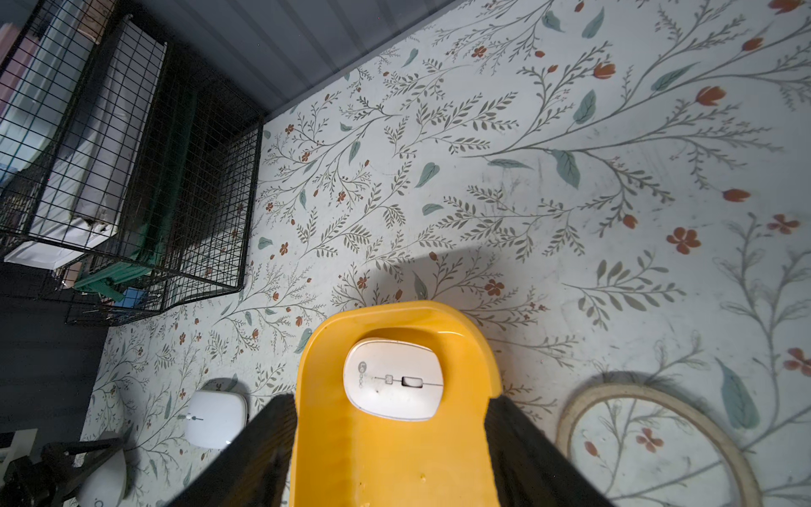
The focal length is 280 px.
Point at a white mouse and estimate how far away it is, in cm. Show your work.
Location: (393, 372)
Edges: (343, 372), (443, 387)
Size in the image = √((443 − 343)² + (387 − 372)²) = 101 px
True size ≈ 8.9 cm
Distance from the camera = focal length × true size / size in the image = 280 × 8.9 / 101 = 24.7 cm
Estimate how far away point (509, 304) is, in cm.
23.7
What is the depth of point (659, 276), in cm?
19.6
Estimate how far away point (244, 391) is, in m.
0.356
